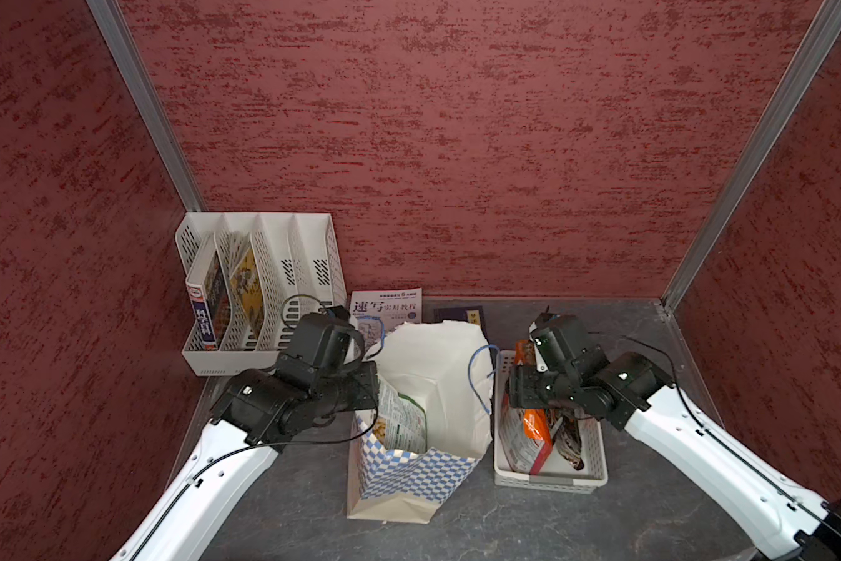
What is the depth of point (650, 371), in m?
0.523
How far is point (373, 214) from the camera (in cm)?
106.8
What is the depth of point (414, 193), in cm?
102.3
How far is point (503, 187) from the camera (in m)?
1.001
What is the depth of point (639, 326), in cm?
117.7
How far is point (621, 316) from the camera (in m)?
1.211
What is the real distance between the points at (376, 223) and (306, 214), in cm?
16.0
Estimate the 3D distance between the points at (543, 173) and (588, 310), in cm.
40.7
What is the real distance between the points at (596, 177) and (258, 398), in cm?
86.2
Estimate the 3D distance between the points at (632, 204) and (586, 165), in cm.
16.6
